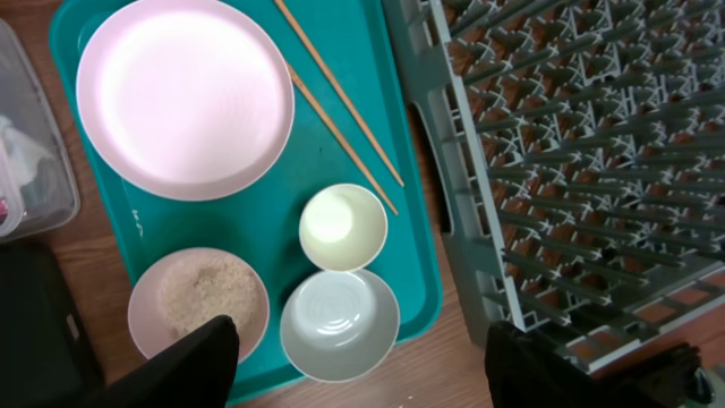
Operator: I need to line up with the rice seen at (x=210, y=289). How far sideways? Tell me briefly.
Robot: Probably 15 cm left.
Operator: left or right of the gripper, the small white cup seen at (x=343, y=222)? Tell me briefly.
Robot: My answer: left.
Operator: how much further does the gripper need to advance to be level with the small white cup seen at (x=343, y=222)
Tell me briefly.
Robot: The small white cup seen at (x=343, y=222) is 21 cm ahead.
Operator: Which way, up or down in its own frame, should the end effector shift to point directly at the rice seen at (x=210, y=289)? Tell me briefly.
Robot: The gripper should go down.
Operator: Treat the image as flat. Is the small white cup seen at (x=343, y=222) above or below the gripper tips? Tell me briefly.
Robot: In the image, the small white cup seen at (x=343, y=222) is above the gripper tips.
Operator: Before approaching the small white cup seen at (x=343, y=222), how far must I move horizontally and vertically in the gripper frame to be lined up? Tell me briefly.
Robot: Move 2 cm left and 8 cm down.
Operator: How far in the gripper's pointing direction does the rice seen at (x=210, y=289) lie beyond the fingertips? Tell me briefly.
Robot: 22 cm more.
